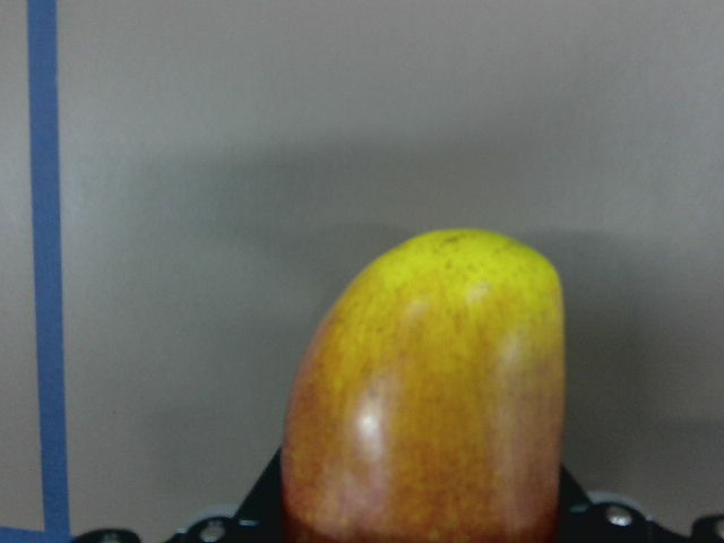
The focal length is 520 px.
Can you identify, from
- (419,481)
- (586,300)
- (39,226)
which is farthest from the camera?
(39,226)

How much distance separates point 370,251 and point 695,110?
9.3 centimetres

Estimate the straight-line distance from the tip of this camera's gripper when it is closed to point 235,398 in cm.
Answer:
5.6

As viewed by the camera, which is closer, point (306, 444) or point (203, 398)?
point (306, 444)

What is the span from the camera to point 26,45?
158 millimetres

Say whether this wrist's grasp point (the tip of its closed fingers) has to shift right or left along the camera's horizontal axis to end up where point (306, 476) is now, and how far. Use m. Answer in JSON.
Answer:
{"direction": "left", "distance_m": 0.025}

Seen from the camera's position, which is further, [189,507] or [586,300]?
[189,507]

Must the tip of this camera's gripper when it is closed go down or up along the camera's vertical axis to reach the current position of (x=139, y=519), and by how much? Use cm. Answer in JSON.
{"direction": "down", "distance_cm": 2.4}

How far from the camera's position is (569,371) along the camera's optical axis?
0.485ft

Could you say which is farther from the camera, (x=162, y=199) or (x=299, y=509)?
(x=162, y=199)

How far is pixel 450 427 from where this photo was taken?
0.343 ft

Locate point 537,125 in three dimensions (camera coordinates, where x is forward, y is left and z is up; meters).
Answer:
(0.142, -0.047, 0.040)

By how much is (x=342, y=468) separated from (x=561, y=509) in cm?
5.3

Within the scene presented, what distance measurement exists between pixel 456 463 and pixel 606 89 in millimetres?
103

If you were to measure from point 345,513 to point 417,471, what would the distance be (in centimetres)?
1.8

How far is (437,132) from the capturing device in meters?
0.145

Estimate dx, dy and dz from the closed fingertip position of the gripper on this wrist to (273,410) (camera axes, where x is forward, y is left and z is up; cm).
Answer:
(0.1, 4.1, 1.5)

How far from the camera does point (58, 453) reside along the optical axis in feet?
0.570

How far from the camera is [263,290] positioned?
0.512ft

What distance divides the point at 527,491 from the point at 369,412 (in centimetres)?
3.7

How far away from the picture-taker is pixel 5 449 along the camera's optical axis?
176 millimetres

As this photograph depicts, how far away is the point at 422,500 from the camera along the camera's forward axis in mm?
104

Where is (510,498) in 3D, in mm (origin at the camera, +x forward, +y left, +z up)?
(107, -30, -46)

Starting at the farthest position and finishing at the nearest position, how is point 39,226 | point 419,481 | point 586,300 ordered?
1. point 39,226
2. point 586,300
3. point 419,481

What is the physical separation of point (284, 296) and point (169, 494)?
7.7 centimetres

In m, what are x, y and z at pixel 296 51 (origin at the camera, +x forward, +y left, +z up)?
(0.146, 0.019, 0.062)

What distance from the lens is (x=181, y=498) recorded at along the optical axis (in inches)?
6.68
